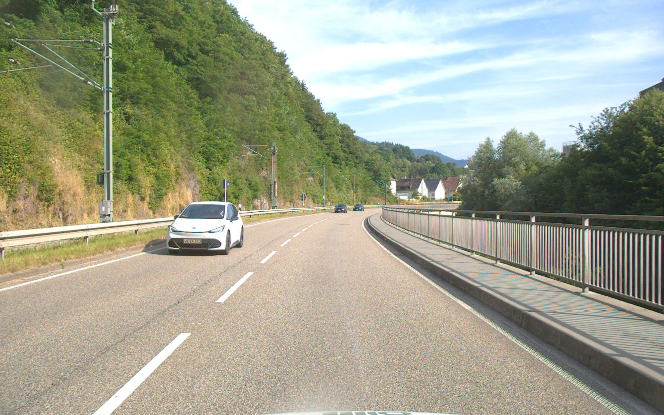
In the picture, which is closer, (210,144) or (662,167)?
(662,167)

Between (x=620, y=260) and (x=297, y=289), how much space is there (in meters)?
5.29

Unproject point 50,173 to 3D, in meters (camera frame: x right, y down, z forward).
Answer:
(-15.65, -1.61, 30.45)

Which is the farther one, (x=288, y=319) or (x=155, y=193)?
(x=155, y=193)

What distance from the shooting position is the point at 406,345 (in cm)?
620

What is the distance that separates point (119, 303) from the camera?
837 centimetres

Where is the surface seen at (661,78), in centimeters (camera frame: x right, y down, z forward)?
(3801, -1403, 6554)

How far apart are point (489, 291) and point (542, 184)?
5779 centimetres

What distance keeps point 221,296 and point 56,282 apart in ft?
12.1

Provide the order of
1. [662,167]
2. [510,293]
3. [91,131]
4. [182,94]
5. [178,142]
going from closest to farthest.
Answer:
[510,293] → [91,131] → [662,167] → [178,142] → [182,94]

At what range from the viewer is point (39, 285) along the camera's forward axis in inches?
402

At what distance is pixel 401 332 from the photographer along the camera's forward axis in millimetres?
6824

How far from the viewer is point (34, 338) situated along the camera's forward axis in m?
6.20

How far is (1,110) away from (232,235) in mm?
19945

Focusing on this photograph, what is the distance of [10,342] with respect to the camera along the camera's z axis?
19.7ft

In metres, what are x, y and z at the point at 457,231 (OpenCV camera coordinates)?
(3.80, 0.83, 17.69)

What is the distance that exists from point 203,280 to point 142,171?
3799 cm

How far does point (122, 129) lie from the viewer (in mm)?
46442

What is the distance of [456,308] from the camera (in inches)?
333

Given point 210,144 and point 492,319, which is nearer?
point 492,319

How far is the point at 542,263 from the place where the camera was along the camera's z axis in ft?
35.3

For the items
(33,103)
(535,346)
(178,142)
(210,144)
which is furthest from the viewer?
(210,144)

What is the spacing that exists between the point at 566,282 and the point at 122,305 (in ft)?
24.5
